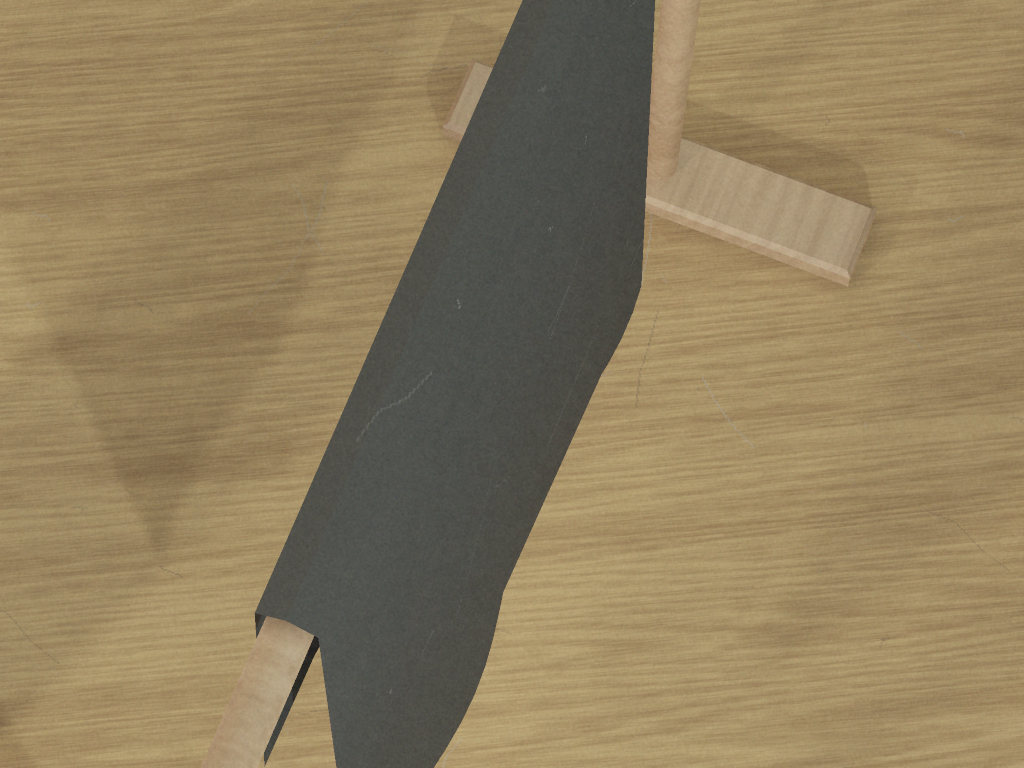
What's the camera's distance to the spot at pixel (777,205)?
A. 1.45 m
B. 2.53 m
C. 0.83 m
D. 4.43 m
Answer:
A
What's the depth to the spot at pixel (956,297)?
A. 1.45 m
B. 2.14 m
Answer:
A
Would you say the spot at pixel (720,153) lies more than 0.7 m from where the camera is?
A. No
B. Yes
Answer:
B
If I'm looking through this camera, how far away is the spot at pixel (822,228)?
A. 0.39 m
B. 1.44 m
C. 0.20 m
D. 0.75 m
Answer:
B
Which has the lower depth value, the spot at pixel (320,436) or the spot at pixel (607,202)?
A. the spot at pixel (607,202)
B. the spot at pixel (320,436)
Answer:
A
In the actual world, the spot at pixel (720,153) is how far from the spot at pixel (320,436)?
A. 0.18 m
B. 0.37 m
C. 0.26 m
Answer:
A
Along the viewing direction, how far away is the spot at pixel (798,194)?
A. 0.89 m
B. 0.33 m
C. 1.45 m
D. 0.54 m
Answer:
C
